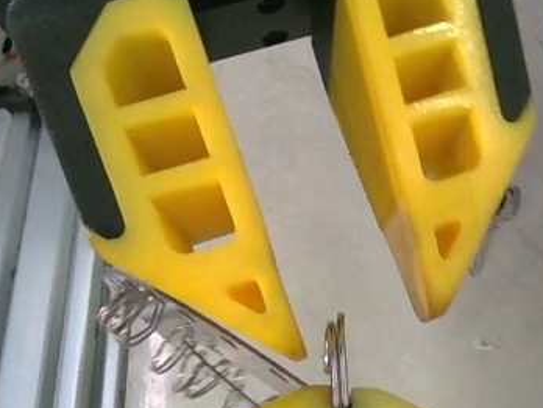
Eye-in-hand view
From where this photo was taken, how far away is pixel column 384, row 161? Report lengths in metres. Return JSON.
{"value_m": 0.101}
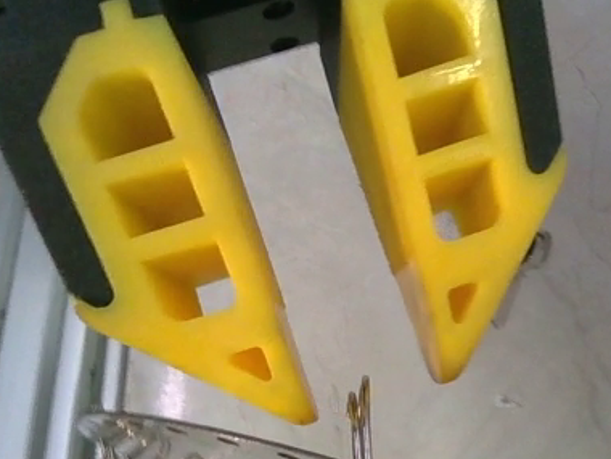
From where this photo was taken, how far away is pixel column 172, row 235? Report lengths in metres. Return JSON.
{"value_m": 0.088}
